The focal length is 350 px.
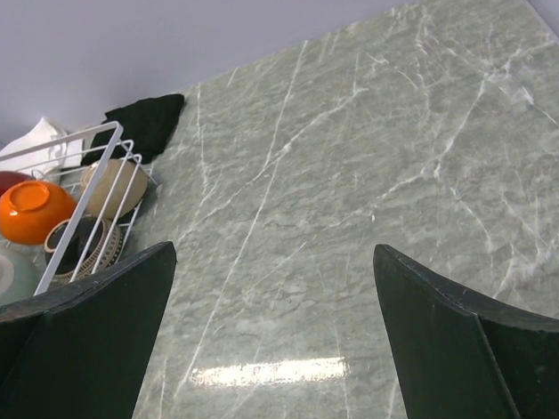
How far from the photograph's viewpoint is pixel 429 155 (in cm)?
41.8

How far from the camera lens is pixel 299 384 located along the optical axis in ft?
1.106

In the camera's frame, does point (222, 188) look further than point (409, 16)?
No

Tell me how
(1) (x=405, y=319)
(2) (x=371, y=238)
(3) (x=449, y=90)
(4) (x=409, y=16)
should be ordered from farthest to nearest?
(4) (x=409, y=16) > (3) (x=449, y=90) > (2) (x=371, y=238) > (1) (x=405, y=319)

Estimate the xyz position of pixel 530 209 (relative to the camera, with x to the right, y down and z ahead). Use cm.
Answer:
(24.7, 0.0, 33.7)

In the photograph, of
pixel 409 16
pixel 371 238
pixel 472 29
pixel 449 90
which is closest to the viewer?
pixel 371 238

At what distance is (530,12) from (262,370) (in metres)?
0.586

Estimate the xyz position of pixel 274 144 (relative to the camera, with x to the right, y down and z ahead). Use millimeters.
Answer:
(-7, -100, 540)

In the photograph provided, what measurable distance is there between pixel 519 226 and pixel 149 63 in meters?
0.708

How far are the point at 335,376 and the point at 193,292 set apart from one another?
20.9cm

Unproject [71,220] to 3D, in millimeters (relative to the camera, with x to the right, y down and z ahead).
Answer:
(-259, 13, 437)

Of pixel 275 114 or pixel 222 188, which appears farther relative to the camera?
pixel 275 114

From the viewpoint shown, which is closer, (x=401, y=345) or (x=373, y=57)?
(x=401, y=345)

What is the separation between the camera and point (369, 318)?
0.344 m

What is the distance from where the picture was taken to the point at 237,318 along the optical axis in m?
0.404

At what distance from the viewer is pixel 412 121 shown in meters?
0.456

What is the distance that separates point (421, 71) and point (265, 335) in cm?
41.9

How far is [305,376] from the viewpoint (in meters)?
0.339

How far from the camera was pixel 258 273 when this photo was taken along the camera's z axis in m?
0.425

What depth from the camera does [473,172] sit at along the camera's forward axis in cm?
38.2

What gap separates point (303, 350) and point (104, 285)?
0.964 feet

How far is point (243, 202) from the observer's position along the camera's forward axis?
1.638 feet

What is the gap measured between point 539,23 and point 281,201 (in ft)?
1.383
